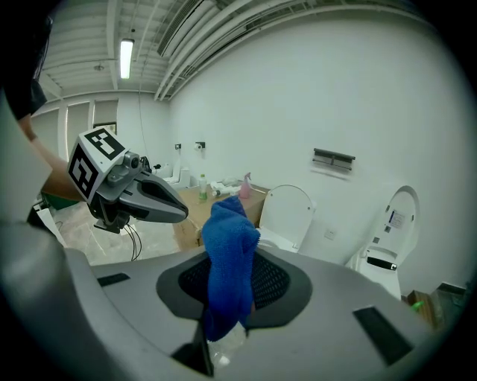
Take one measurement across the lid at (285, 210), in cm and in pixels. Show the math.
Real span ~ 36.4 cm
Edges: (265, 201), (310, 222)
Apparent span = sqrt((310 - 265)**2 + (222 - 201)**2) = 50 px
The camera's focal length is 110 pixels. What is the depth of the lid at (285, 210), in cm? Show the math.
Distance = focal length * real span / apparent span = 110 * 36.4 / 50 = 80.1 cm
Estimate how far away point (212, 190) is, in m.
0.965
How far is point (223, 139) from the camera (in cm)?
143.8
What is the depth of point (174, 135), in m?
2.669
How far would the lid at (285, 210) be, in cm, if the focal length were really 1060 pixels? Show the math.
Distance = focal length * real span / apparent span = 1060 * 36.4 / 50 = 771.7 cm
